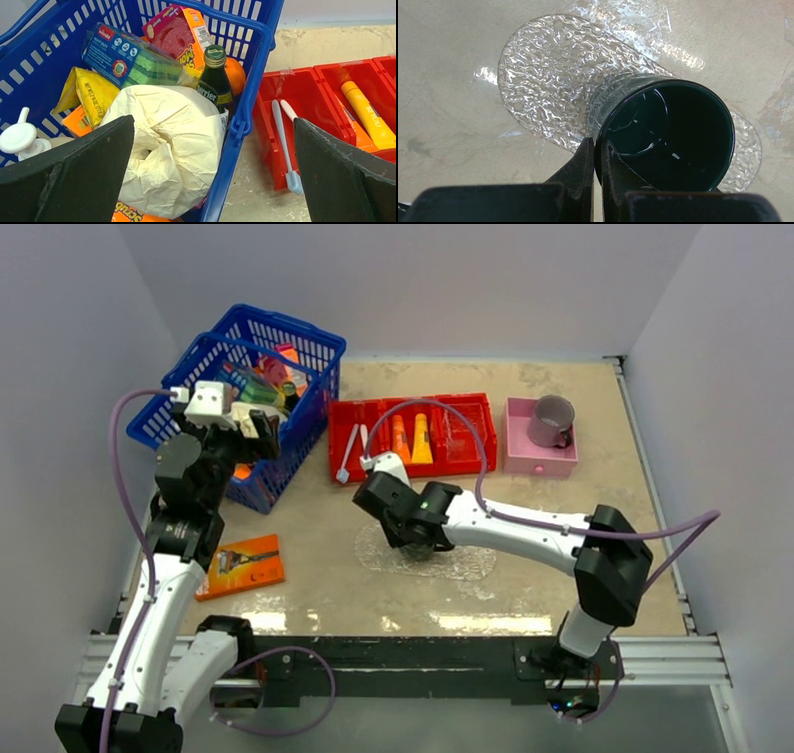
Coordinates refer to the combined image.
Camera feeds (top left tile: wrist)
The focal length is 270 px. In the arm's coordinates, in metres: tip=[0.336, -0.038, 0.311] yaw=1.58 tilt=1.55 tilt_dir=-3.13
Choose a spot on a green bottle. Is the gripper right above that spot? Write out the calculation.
Green bottle: at (214, 84)
Spot straight below the gripper: (211, 187)
Gap right in the picture ~ -0.002 m
Gap up in the picture ~ 0.150 m
Picture right, in the arm's axes = (cos(yaw), sin(yaw)) = (cos(1.58), sin(1.58)) = (-0.009, 1.000)
Picture up, in the arm's axes = (-sin(yaw), cos(yaw)) = (-1.000, -0.009)
Move = gap right * picture right + gap up * picture up = -0.002 * (-0.009, 1.000) + 0.150 * (-1.000, -0.009) = (-0.150, -0.003) m
New position = tip + move = (0.336, -0.038) + (-0.150, -0.003) = (0.186, -0.041) m
Distance to move = sqrt((-0.150)**2 + (-0.003)**2) = 0.150 m
Lined up (within 0.02 m)? 0.150 >= 0.02, so no
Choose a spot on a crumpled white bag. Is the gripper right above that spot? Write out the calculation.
Crumpled white bag: at (174, 140)
Spot straight below the gripper: (211, 187)
Gap right in the picture ~ -0.032 m
Gap up in the picture ~ 0.031 m
Picture right, in the arm's axes = (cos(yaw), sin(yaw)) = (cos(1.58), sin(1.58)) = (-0.009, 1.000)
Picture up, in the arm's axes = (-sin(yaw), cos(yaw)) = (-1.000, -0.009)
Move = gap right * picture right + gap up * picture up = -0.032 * (-0.009, 1.000) + 0.031 * (-1.000, -0.009) = (-0.031, -0.032) m
New position = tip + move = (0.336, -0.038) + (-0.031, -0.032) = (0.305, -0.070) m
Distance to move = sqrt((-0.031)**2 + (-0.032)**2) = 0.045 m
Lined up (within 0.02 m)? 0.045 >= 0.02, so no
